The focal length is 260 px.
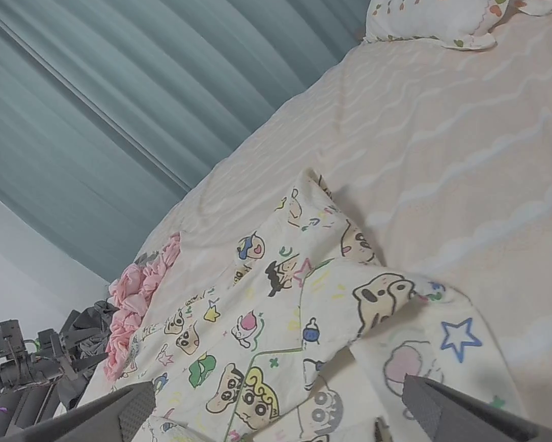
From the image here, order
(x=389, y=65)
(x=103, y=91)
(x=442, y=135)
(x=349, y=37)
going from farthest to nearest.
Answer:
(x=103, y=91) → (x=349, y=37) → (x=389, y=65) → (x=442, y=135)

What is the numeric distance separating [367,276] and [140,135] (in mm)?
1716

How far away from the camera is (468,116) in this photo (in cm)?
23.4

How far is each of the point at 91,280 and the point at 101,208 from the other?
3.232ft

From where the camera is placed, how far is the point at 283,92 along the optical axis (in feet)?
4.41

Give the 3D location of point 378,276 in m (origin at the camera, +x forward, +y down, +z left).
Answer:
(0.158, 0.034, -0.065)

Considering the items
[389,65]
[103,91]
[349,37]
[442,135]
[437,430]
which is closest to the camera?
[437,430]

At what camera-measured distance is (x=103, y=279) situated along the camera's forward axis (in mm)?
2357

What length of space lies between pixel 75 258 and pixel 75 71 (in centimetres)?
175.6

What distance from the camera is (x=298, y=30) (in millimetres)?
1160

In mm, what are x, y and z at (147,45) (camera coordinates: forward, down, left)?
(1202, -957, 675)

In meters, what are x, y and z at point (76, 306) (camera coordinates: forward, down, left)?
(2.072, 0.781, 1.943)

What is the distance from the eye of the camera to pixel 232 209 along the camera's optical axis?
61.0cm

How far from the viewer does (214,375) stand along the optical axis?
0.788 ft

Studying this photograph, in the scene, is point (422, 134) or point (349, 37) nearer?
point (422, 134)

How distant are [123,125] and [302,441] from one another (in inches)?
71.12

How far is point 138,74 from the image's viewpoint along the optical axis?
1293 millimetres

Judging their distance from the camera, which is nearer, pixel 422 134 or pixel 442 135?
pixel 442 135

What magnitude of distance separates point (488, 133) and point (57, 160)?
225.9cm

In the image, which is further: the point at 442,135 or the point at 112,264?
the point at 112,264

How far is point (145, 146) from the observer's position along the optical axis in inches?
61.12

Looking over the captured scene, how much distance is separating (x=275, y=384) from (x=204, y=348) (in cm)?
16.0

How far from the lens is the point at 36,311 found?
177.4 centimetres
